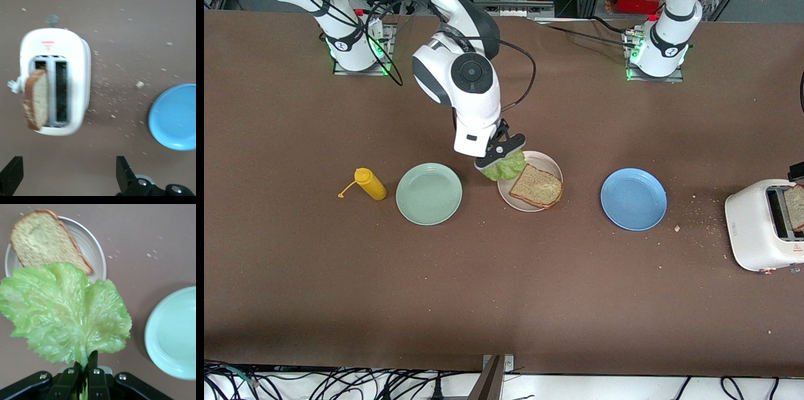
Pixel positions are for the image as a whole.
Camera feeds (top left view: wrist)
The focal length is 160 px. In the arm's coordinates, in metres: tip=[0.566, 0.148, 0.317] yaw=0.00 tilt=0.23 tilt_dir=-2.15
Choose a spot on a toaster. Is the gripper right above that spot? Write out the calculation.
Toaster: pixel (74, 57)
Going straight down, the gripper lands at: (86, 103)
Error right in the image ≈ -0.018 m
Error up in the image ≈ 0.099 m
Image right, in the arm's axes = (cos(yaw), sin(yaw)) = (cos(0.00), sin(0.00)) = (1.000, 0.000)
Image up, in the arm's axes = (-sin(yaw), cos(yaw)) = (0.000, 1.000)
Move = error right × image right + error up × image up = -0.018 × (1.000, 0.000) + 0.099 × (0.000, 1.000) = (-0.018, 0.099) m
New position = tip + move = (0.566, 0.148) + (-0.018, 0.099) = (0.548, 0.247) m
Length of the move = √((-0.018)² + 0.099²) = 0.101 m
Lined up (within 0.02 m)? 0.101 ≥ 0.02, so no
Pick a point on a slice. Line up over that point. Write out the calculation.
Slice: pixel (36, 99)
Going straight down, the gripper lands at: (86, 103)
Error right in the image ≈ -0.077 m
Error up in the image ≈ 0.032 m
Image right, in the arm's axes = (cos(yaw), sin(yaw)) = (cos(0.00), sin(0.00)) = (1.000, 0.000)
Image up, in the arm's axes = (-sin(yaw), cos(yaw)) = (0.000, 1.000)
Move = error right × image right + error up × image up = -0.077 × (1.000, 0.000) + 0.032 × (0.000, 1.000) = (-0.077, 0.032) m
New position = tip + move = (0.566, 0.148) + (-0.077, 0.032) = (0.489, 0.180) m
Length of the move = √((-0.077)² + 0.032²) = 0.083 m
Lined up before the move (within 0.02 m)? 0.083 ≥ 0.02, so no
